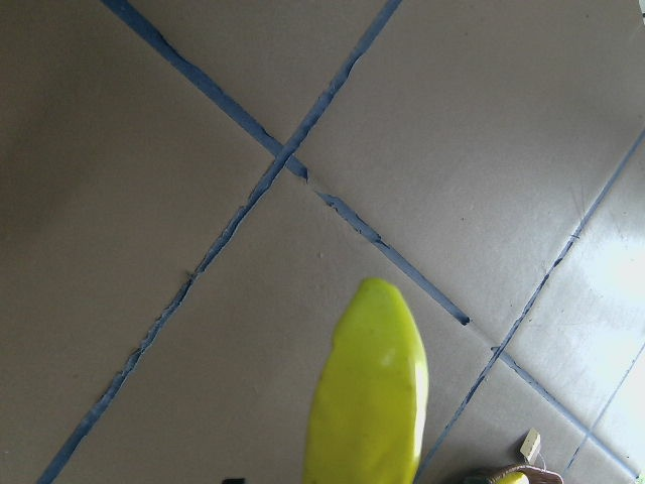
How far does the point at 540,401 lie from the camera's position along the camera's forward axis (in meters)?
0.681

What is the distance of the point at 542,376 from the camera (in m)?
0.662

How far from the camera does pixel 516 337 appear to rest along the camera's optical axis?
59.2 centimetres

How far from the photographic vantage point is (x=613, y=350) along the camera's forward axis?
76.7 cm

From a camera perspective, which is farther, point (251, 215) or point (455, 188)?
point (455, 188)

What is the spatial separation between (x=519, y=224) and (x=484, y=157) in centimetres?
10.9

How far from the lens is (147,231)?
0.307m

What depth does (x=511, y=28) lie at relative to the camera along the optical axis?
42.7cm

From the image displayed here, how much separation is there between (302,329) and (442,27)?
27.7 centimetres

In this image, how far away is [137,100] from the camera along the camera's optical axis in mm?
280

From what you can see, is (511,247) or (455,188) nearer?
(455,188)

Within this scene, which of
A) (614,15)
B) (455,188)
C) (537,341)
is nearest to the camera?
(455,188)

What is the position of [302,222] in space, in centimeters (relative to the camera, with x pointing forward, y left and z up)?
(36.9, 1.6, 1.8)

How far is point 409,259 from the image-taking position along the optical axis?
44.6cm

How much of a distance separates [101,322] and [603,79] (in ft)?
1.850

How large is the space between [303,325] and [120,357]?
5.76 inches

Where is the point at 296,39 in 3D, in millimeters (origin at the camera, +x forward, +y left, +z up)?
(322, 18, 141)

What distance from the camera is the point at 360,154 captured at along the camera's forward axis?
0.379 meters

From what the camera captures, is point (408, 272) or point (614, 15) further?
point (614, 15)

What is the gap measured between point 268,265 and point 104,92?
0.164 meters

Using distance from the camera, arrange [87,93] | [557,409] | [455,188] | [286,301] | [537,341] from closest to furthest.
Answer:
[87,93], [286,301], [455,188], [537,341], [557,409]

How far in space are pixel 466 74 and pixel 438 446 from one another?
1.399ft

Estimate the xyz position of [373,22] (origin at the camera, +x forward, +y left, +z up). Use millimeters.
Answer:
(349, -38, 165)
